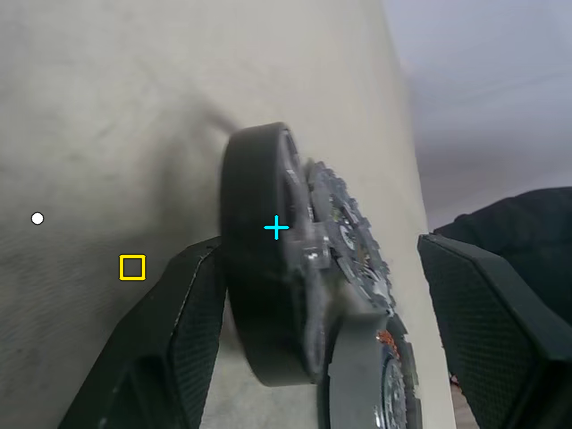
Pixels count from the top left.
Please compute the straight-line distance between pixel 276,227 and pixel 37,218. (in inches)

~1.9 inches

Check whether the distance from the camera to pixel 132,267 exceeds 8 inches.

No

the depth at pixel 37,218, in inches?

~2.8 inches

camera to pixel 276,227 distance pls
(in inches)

~3.1 inches

